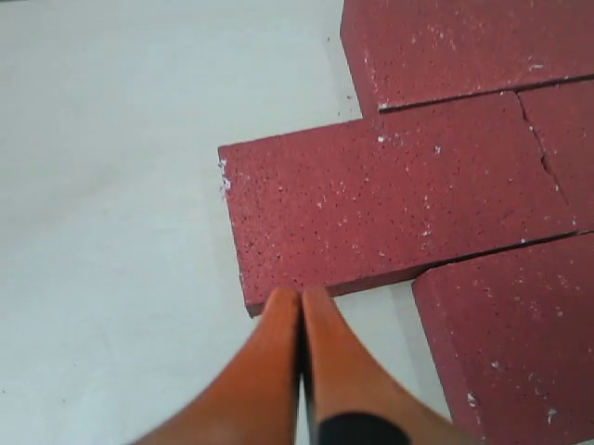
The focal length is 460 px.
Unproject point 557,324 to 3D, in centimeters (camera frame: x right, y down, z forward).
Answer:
(16.7, 7.9, 29.5)

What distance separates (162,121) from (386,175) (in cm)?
20.2

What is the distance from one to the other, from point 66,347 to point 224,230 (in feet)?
0.46

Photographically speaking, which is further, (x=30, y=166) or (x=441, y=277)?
(x=30, y=166)

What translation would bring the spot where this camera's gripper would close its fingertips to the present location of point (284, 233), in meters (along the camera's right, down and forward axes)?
(-0.009, -0.010, 0.196)

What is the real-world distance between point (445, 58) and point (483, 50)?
3.3 cm

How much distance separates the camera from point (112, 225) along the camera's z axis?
1.204ft

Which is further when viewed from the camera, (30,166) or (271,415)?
(30,166)

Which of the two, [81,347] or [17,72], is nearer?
[81,347]

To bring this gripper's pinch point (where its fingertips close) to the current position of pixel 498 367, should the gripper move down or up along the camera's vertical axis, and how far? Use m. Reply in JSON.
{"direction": "down", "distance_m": 0.071}

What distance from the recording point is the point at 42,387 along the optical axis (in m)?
0.32

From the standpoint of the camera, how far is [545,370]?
284 mm

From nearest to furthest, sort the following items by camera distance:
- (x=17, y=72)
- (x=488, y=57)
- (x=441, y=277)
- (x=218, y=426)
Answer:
(x=218, y=426), (x=441, y=277), (x=488, y=57), (x=17, y=72)

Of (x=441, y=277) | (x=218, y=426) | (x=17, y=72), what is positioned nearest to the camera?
(x=218, y=426)

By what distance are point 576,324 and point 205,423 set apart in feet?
1.00

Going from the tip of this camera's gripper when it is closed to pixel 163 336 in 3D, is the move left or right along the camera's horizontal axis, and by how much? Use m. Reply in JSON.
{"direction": "left", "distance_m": 0.098}

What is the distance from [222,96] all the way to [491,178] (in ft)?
0.77

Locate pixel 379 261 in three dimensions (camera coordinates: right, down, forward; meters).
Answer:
(0.056, 0.041, 0.308)

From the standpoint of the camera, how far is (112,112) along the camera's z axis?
1.326 ft

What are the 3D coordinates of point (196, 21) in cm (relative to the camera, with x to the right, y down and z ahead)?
(-9.5, -17.3, 44.1)

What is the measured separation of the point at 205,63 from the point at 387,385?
397 millimetres

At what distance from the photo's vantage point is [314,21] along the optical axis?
44.4cm

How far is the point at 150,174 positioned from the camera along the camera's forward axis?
1.258 ft

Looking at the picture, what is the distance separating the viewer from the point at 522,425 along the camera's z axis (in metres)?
0.27

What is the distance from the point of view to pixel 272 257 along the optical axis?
0.31 meters

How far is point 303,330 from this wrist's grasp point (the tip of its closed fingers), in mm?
23

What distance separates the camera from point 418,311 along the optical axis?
346 mm
